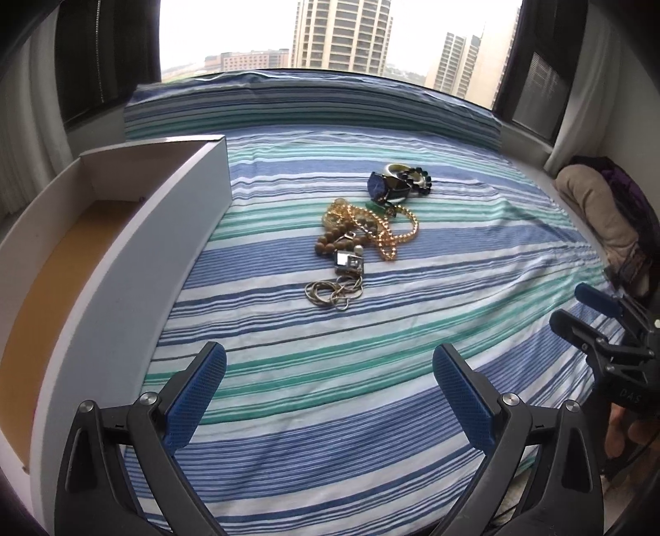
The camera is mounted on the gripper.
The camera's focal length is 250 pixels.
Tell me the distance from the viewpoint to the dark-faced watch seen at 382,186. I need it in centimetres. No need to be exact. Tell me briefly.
About 35 cm.

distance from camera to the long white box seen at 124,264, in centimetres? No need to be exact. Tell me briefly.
Looks like 14 cm.

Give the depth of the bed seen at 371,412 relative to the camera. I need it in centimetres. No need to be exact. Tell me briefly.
Roughly 18 cm from the viewpoint.

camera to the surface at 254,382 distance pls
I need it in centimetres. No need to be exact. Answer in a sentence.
The depth is 19 cm.

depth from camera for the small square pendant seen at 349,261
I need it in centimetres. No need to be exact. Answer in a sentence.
Its depth is about 27 cm.

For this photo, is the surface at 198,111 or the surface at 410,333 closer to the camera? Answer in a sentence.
It's the surface at 410,333.

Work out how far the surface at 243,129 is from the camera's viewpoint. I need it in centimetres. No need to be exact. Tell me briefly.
52 cm, roughly.

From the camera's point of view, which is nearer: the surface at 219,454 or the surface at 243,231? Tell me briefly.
Going with the surface at 219,454.

